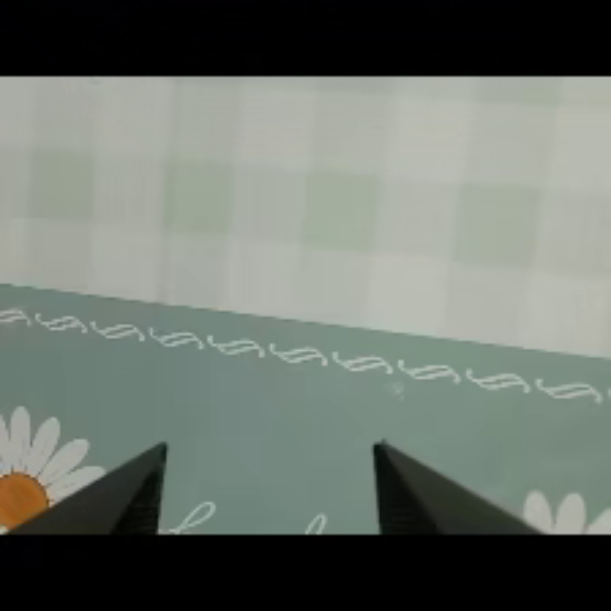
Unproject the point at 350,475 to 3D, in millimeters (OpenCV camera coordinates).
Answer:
(47, 75, 347)

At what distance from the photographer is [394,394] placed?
1.108 ft

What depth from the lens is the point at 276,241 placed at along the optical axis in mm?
339

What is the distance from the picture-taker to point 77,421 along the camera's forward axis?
0.37 metres

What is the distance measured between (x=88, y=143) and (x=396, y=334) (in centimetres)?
20.1

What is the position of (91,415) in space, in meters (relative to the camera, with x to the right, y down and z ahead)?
(-0.104, 0.045, 0.372)

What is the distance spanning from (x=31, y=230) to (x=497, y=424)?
11.11 inches

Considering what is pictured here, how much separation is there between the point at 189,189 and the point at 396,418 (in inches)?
6.66

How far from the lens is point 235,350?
13.87 inches

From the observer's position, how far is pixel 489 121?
313 mm

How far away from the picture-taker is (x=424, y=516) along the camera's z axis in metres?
0.15

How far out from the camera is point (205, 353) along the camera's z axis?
356mm

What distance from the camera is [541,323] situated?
320 mm

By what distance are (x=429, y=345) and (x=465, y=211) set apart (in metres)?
0.07

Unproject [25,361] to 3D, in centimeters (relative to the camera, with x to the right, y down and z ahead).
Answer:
(-14.4, 1.2, 37.6)

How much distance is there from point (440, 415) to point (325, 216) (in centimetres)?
12.3

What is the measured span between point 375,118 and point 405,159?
2.6 cm

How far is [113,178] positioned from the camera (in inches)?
13.85
